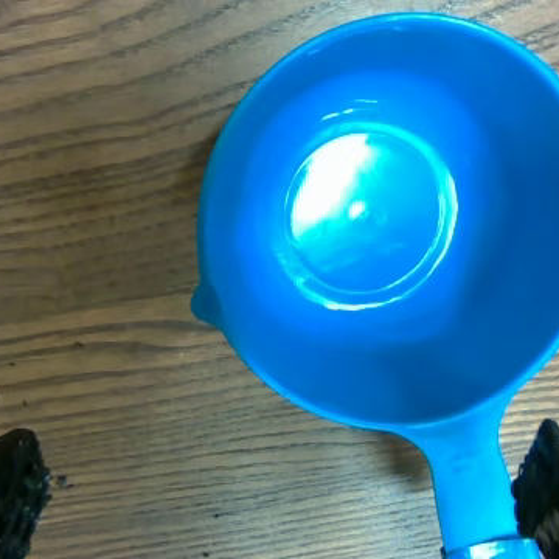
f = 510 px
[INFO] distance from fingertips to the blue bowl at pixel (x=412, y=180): 8 cm.
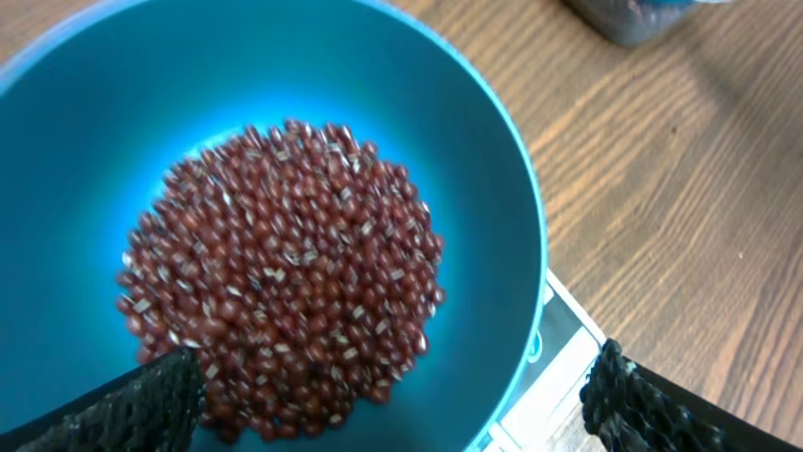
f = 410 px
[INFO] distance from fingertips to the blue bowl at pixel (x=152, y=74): 14 cm.
